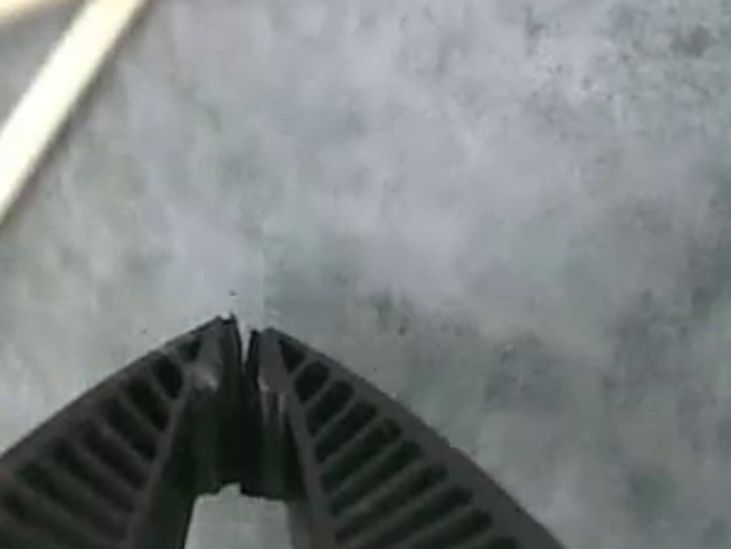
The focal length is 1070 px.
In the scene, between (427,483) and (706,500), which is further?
(706,500)

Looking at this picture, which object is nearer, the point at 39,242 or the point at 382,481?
the point at 382,481

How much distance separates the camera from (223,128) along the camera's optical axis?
0.144 m

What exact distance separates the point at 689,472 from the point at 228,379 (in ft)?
0.205

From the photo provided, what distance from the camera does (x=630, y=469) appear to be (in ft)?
0.473

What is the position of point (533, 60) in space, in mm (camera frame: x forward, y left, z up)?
(149, -23, 30)

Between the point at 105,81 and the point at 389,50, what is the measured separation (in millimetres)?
39

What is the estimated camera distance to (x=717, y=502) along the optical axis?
145 mm

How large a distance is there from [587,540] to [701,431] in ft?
0.067

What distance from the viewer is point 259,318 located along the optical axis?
14.2 cm

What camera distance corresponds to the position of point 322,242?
5.67 inches

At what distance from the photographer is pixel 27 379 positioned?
139 mm

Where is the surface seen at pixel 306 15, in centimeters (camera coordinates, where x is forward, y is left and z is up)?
(14.7, 0.8, 3.6)

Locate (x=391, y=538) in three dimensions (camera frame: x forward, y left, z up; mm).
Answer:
(97, -2, -23)

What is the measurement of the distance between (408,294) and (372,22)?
0.125 feet

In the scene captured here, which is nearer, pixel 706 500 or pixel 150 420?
pixel 150 420

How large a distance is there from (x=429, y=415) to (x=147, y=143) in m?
0.052

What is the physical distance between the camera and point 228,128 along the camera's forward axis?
0.144 m

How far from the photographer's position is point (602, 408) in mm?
145

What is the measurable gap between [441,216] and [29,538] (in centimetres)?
7.2

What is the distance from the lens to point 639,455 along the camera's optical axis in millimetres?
144
